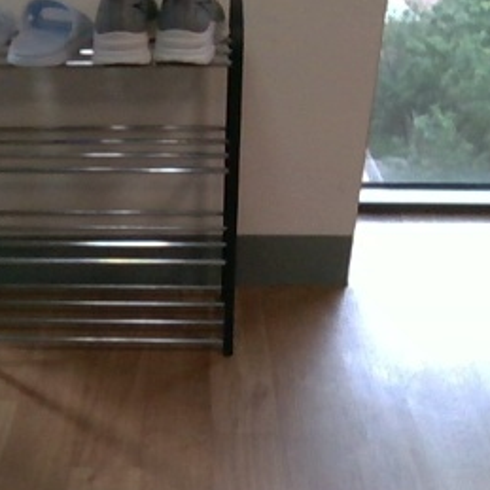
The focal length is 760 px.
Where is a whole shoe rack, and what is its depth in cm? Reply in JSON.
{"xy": [139, 297], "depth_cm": 145.9}
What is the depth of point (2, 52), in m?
1.18
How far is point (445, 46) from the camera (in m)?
1.63
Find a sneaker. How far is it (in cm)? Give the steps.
Position in the image: (193, 16)
Edge pixels: (161, 7), (223, 15)
Size in pixels = sqrt((223 - 161)^2 + (15 - 7)^2) = 63 px
Real size ≈ 9.5 cm
Depth = focal length * real size / size in pixels = 760 * 9.5 / 63 = 114.6 cm
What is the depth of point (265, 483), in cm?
107.3
